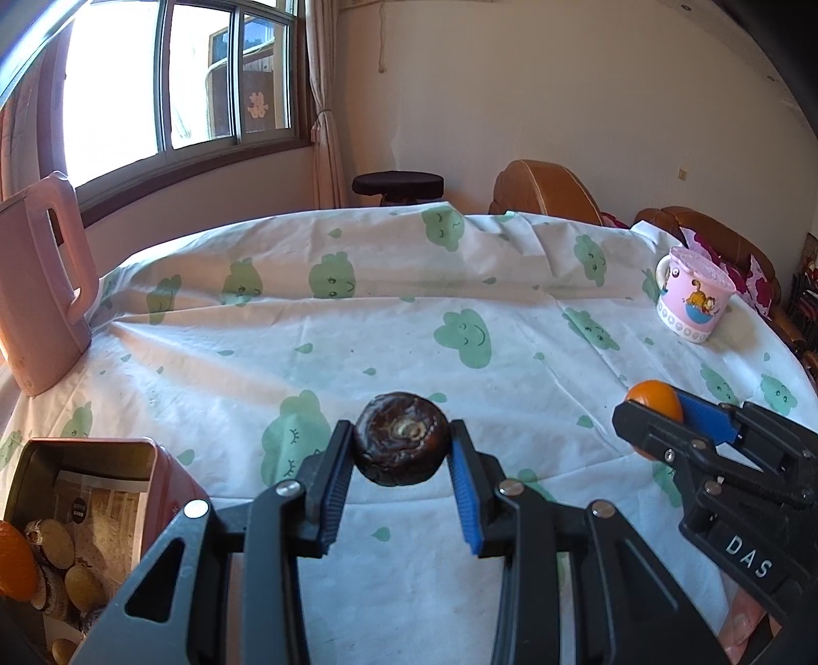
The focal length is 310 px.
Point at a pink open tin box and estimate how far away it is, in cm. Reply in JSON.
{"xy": [163, 475], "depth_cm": 9.9}
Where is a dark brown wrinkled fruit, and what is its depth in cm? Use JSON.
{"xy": [401, 443], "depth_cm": 10.4}
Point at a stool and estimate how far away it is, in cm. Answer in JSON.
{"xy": [398, 184], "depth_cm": 172.2}
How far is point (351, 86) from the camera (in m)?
1.726
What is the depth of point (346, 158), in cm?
207.4
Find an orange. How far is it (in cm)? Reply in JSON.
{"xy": [654, 397], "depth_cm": 10.8}
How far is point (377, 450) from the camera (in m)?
0.104
